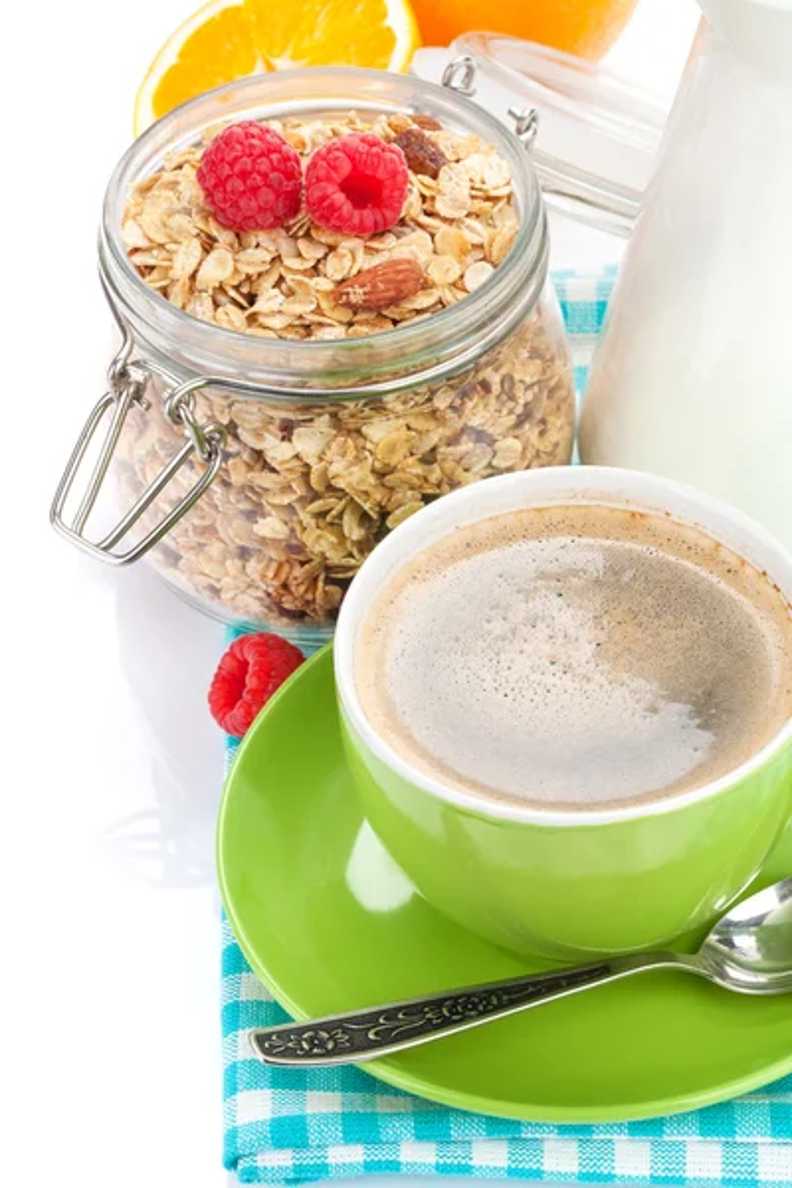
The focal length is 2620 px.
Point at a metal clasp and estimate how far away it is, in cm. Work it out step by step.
Position in the image: (119, 410)
Opposite edges: (96, 557), (177, 385)
Span in pixels = √((177 - 96)² + (557 - 385)²) = 190 px
Real span ≈ 4.3 cm
Distance = focal length · real span / span in pixels = 2620 · 4.3 / 190 = 59.3 cm
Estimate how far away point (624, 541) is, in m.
0.569
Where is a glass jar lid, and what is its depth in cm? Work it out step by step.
Position in the image: (571, 123)
Opposite edges: (466, 34), (644, 189)
Span in pixels = √((644 - 466)² + (189 - 34)²) = 236 px
Real span ≈ 6.2 cm
Distance = focal length · real span / span in pixels = 2620 · 6.2 / 236 = 68.8 cm
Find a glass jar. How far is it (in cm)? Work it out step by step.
Position in the image: (311, 410)
Opposite edges: (153, 561), (529, 161)
Span in pixels = √((529 - 153)² + (561 - 161)²) = 549 px
Real span ≈ 12.5 cm
Distance = focal length · real span / span in pixels = 2620 · 12.5 / 549 = 59.7 cm
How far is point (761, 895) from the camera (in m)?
0.556
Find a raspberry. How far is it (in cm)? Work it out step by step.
Position in the image: (250, 179)
Opposite edges: (232, 125), (270, 226)
Span in pixels = √((270 - 232)² + (226 - 125)²) = 108 px
Real span ≈ 2.4 cm
Distance = focal length · real span / span in pixels = 2620 · 2.4 / 108 = 58.2 cm
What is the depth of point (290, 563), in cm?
61.0
